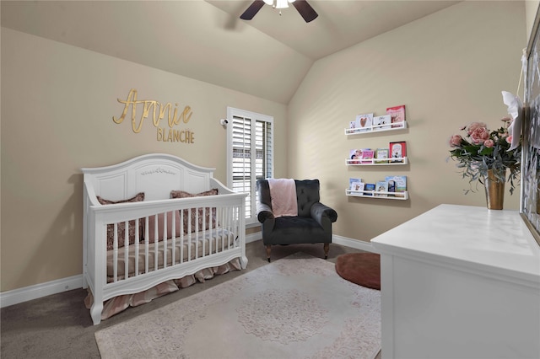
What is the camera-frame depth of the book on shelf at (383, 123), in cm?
292.9
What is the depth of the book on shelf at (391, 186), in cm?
289.8
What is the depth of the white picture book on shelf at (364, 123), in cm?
309.0
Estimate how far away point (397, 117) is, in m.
2.83
